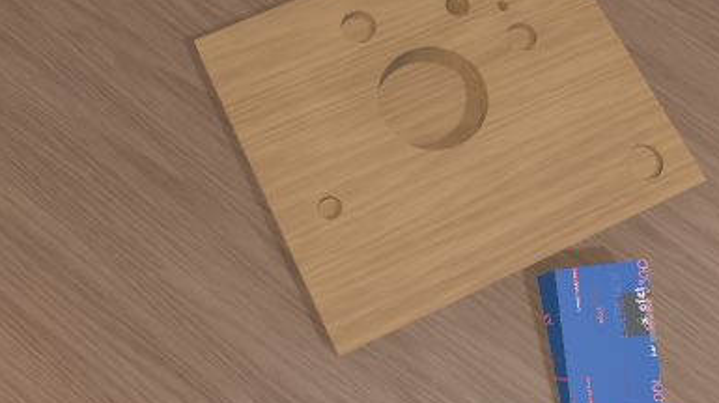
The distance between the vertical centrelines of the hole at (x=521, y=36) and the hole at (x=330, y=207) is 12.6 cm.
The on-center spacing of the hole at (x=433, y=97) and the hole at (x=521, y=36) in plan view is 5.4 cm.
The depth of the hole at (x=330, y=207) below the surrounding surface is 0.6 cm.
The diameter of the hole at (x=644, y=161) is 1.7 cm.
